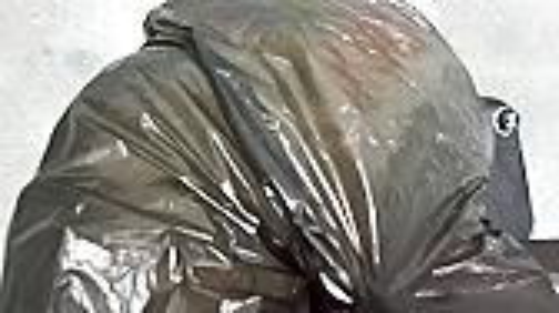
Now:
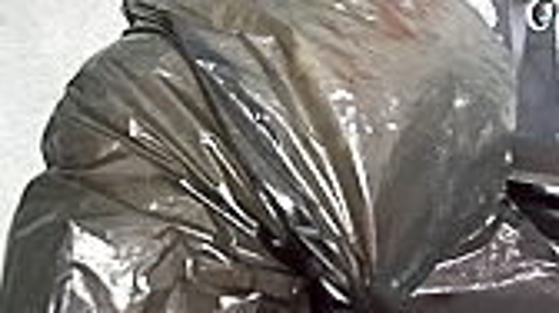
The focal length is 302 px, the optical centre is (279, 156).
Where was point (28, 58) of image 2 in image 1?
[10, 145]
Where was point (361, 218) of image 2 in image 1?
moved
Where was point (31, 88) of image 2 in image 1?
[10, 175]
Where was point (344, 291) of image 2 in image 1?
moved
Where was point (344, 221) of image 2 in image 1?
moved
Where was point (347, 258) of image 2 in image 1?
moved
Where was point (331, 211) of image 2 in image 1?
moved
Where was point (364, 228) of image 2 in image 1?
moved
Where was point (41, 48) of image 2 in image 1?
[26, 135]
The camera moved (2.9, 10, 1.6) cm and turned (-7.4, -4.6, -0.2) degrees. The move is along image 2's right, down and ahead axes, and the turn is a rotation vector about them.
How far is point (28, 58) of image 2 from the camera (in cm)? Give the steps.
Match in image 1: (10, 145)
Lens distortion: small
With the camera's turn undone = (10, 145) rotated by (7.4, 4.6, 0.2) degrees = (48, 107)
Parallax in y = 107 - 58 = 49 px
Pixels from centre = 107 - 156 = -49 px
Depth = (focal length * move down - pixels from centre * move ahead) / parallax = (302 * 10 - (-49) * 1.6) / 49 = (3020 - (-78.4)) / 49 = 3098.4 / 49 = 63.2 cm
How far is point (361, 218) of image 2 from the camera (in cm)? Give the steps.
Match in image 1: it moved, so can't triangulate
Estimated depth ~ 11.1 cm
